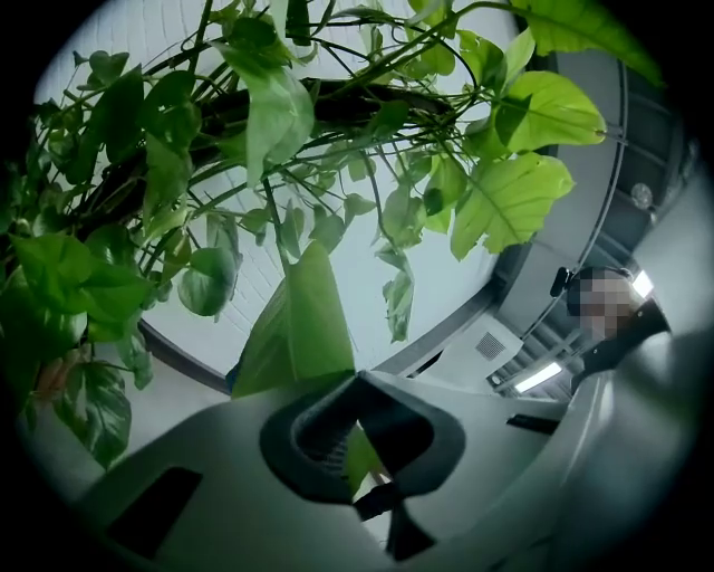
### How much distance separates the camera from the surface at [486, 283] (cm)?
226.8 cm.

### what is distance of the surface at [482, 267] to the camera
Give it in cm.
175.6 cm.

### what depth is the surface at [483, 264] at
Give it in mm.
1707 mm.

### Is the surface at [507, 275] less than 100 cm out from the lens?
No.

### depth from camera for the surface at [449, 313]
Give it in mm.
2022 mm.

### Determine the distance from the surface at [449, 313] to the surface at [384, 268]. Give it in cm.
157.5 cm.

